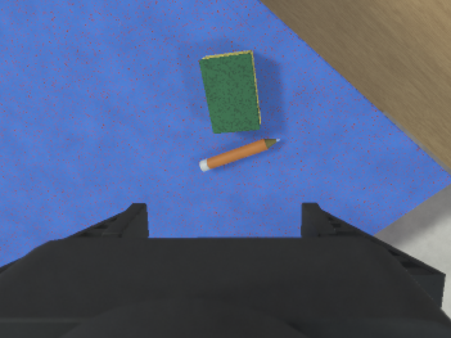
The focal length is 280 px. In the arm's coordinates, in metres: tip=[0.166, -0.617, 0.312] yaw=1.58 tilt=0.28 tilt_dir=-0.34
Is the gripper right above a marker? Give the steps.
Marker: at (237, 153)
Where the gripper would land: (254, 87)
Offset right in the picture ≈ -0.027 m
Offset up in the picture ≈ -0.110 m
Picture right, in the arm's axes = (cos(yaw), sin(yaw)) = (cos(1.58), sin(1.58)) = (-0.009, 1.000)
Picture up, in the arm's axes = (-sin(yaw), cos(yaw)) = (-1.000, -0.009)
Move = offset right · picture right + offset up · picture up = -0.027 · (-0.009, 1.000) + (-0.110) · (-1.000, -0.009) = (0.110, -0.026) m
Goal = tip + move = (0.166, -0.617) + (0.110, -0.026) = (0.276, -0.643) m
Length of the move = √(0.110² + (-0.026)²) = 0.113 m
Lined up (within 0.02 m)? 0.113 ≥ 0.02, so no
